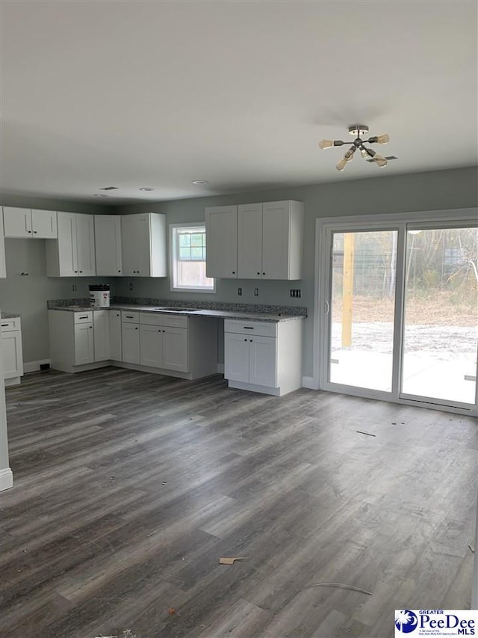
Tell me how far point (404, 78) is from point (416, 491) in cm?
261

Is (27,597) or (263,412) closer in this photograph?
(27,597)

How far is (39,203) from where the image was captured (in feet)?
23.2

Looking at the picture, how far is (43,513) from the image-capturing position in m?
3.08

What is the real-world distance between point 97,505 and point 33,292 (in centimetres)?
471

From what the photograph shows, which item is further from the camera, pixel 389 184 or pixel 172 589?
pixel 389 184

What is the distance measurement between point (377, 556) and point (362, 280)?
3490 millimetres

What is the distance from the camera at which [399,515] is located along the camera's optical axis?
9.92ft

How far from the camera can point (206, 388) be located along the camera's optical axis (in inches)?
242

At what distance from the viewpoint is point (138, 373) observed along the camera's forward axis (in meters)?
7.02

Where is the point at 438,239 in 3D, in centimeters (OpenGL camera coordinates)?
(208, 83, -502)

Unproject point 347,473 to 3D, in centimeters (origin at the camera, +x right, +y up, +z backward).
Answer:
(82, -116, -361)

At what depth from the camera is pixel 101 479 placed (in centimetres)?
358

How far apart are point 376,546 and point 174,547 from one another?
3.73 ft

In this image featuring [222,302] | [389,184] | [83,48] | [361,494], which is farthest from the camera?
[222,302]

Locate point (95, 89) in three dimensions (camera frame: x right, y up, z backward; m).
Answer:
(-0.79, 1.27, -2.68)

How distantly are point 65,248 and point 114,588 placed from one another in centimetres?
567

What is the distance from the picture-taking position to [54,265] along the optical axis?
7121 mm

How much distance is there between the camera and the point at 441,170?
4.88 m

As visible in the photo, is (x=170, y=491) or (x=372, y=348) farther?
(x=372, y=348)

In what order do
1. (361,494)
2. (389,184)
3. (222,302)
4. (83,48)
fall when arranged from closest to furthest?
1. (83,48)
2. (361,494)
3. (389,184)
4. (222,302)

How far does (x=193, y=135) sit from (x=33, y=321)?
4632 millimetres

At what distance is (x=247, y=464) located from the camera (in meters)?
3.80
